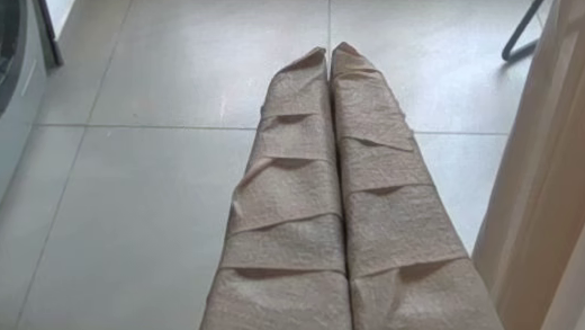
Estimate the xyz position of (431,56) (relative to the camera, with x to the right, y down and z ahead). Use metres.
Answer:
(0.336, -0.255, 1.748)

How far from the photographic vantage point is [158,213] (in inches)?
58.57

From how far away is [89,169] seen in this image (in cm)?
155.4

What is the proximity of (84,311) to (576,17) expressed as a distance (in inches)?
43.96

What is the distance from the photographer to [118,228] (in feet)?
4.808

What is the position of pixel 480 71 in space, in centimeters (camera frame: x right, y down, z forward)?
(44.4, -21.6, 171.3)

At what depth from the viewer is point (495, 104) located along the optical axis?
1.649 meters

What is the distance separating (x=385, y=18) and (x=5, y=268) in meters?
1.054

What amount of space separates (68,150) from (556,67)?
1275 millimetres

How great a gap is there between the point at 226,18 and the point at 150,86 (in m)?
0.284

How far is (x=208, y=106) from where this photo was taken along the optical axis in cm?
166.1

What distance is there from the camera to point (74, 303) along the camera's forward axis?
136.9cm

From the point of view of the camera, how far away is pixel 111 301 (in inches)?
53.83

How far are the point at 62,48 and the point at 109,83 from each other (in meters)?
0.182

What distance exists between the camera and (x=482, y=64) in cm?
172.9

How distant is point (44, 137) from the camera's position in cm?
160.8

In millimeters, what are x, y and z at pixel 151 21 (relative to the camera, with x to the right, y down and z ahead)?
(-353, -359, 1836)
